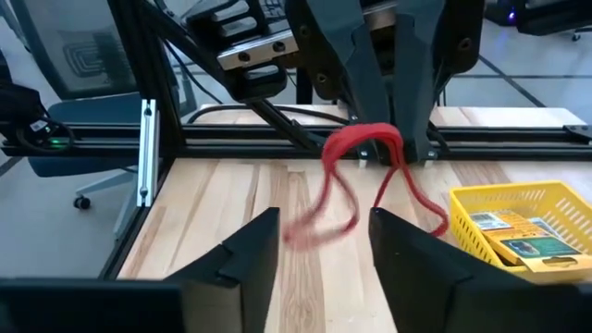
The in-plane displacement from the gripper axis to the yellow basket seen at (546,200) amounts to 31.2 centimeters right and 11.9 centimeters down.
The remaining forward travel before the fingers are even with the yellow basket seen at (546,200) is 25.0 centimeters.
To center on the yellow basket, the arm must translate right.
